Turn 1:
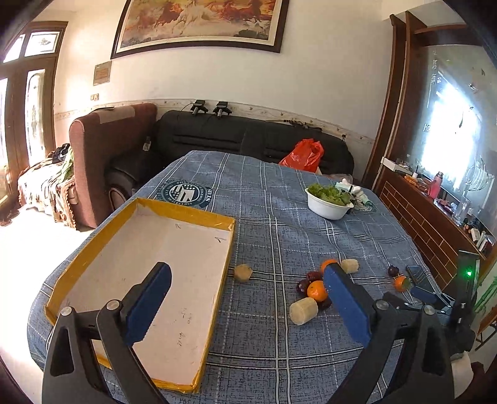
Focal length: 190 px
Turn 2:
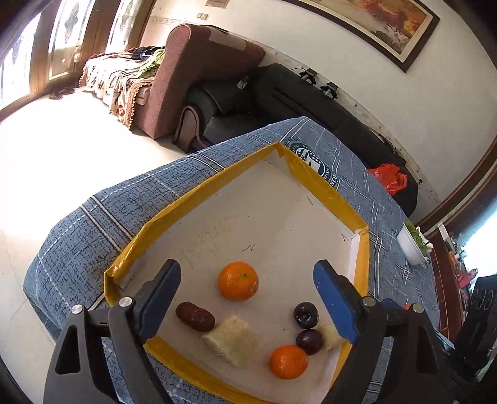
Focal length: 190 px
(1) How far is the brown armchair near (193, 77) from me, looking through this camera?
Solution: 103.7 cm
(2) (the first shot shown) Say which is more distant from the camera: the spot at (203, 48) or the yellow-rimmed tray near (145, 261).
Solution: The spot at (203, 48)
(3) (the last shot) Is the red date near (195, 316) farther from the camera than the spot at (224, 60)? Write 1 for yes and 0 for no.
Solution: 0
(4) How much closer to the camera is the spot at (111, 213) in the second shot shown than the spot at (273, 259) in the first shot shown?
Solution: 21.7 cm
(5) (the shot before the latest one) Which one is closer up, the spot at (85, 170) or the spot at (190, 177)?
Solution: The spot at (190, 177)
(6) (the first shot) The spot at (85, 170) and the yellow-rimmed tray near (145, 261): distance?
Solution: 120.1 cm
